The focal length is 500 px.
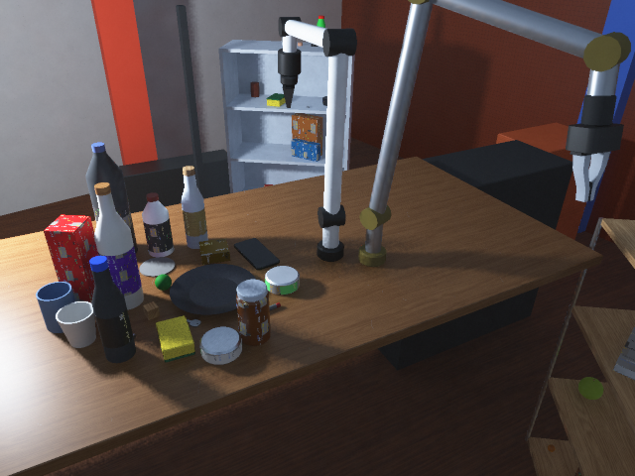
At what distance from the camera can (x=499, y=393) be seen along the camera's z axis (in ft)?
6.869

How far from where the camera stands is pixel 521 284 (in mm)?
1282

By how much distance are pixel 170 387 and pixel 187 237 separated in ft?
1.723

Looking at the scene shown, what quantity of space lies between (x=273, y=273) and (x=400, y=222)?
0.499 meters

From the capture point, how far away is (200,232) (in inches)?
54.62

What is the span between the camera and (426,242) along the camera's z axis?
145.5 cm

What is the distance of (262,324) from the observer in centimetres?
104.4

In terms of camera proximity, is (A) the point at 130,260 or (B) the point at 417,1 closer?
(B) the point at 417,1

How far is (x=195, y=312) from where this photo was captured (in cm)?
113.8

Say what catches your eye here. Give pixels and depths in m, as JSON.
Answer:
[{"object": "can", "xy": [282, 280], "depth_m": 1.222}, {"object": "bottle", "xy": [157, 227], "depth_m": 1.323}, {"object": "phone", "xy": [256, 254], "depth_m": 1.372}, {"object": "mug", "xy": [54, 305], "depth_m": 1.062}]

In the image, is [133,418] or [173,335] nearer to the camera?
[133,418]

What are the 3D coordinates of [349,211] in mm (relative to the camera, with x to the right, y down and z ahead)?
(104, -85, 1616)

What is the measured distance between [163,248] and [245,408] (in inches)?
36.65

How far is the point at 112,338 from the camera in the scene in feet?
3.248

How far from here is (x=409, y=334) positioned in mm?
1143

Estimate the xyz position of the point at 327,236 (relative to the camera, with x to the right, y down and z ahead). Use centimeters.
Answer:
(2.8, -0.4, 133.5)

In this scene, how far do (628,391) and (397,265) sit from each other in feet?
2.162

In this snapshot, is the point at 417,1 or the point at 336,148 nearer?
the point at 417,1
